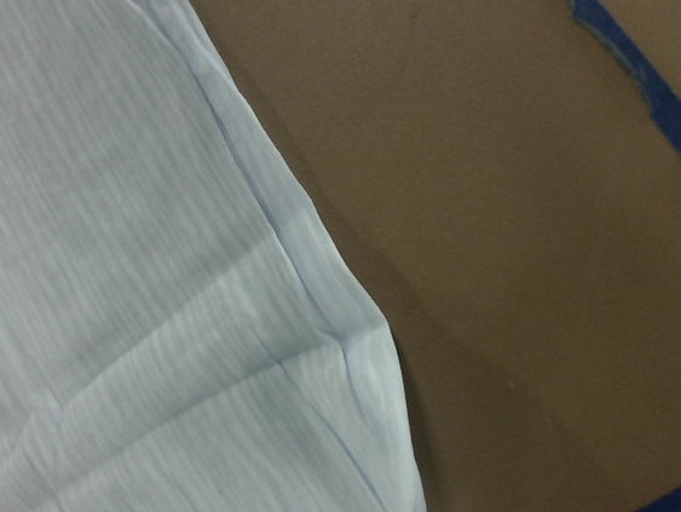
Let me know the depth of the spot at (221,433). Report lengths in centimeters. I'd say 19.9 centimeters.
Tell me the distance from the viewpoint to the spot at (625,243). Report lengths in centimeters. Around 17.1 centimeters.
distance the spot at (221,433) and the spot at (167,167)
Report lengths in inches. Just about 3.9 inches.
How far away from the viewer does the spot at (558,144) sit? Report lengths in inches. Approximately 7.0 inches.
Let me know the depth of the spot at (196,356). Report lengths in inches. Estimated at 8.0 inches.
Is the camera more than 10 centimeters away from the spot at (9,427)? Yes
